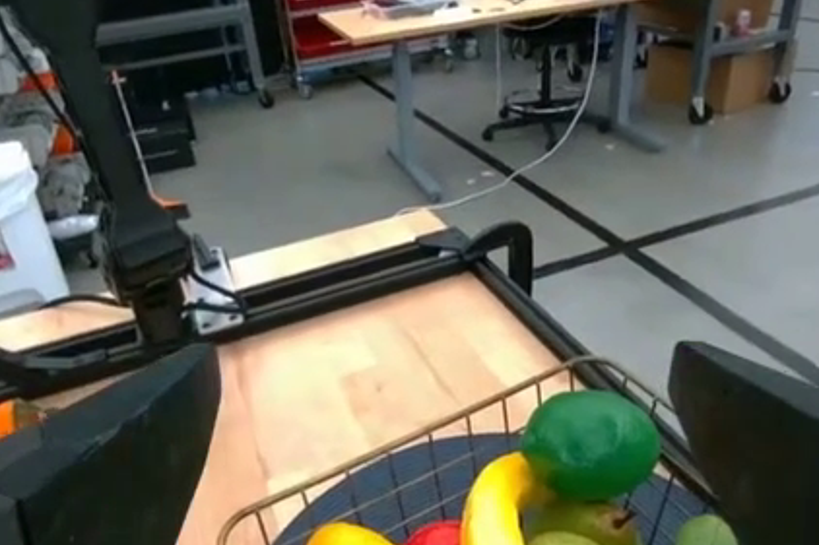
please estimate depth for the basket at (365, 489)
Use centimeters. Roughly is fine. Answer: 51
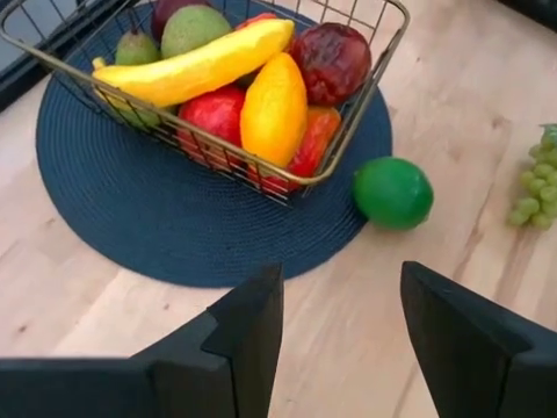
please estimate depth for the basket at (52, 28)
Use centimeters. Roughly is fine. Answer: 42
